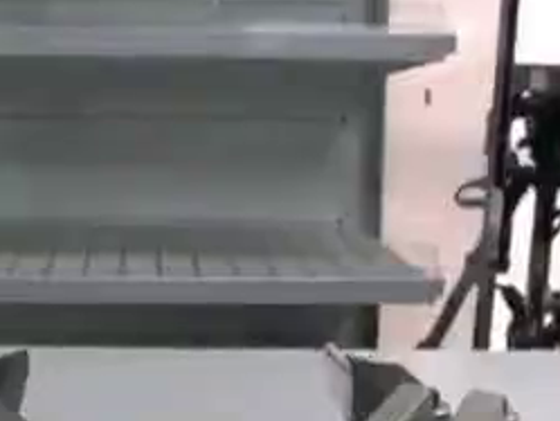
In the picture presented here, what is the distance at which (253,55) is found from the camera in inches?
42.11

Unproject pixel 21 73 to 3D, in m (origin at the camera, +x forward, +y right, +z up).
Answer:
(1.329, -0.485, 0.258)

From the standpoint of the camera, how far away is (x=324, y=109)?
146.8cm

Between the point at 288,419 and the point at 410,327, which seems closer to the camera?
the point at 288,419

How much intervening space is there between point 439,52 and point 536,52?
0.69 metres

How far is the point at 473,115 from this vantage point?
1554mm

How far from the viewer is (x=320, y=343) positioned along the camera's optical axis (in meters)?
1.51

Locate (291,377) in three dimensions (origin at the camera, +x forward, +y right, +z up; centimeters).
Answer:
(61.8, 0.6, -13.4)

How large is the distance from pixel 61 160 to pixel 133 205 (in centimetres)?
16.3

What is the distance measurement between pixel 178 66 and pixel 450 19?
0.60 m

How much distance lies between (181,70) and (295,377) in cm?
89.4

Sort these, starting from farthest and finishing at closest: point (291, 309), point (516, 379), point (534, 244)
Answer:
1. point (291, 309)
2. point (534, 244)
3. point (516, 379)

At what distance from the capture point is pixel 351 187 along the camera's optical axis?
59.35 inches

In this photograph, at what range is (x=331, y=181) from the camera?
149.5 centimetres

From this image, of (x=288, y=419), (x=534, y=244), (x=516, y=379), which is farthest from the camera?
(x=534, y=244)

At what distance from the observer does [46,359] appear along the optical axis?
23.99 inches

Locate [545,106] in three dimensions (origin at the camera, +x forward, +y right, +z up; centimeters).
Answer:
(132.9, 43.0, 17.4)

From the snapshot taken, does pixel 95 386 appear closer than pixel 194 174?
Yes

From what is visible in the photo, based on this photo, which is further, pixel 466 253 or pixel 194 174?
pixel 466 253

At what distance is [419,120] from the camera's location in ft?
5.04

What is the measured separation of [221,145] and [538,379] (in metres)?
0.88

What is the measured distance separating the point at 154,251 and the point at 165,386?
68.5 centimetres

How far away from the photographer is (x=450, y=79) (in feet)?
5.13
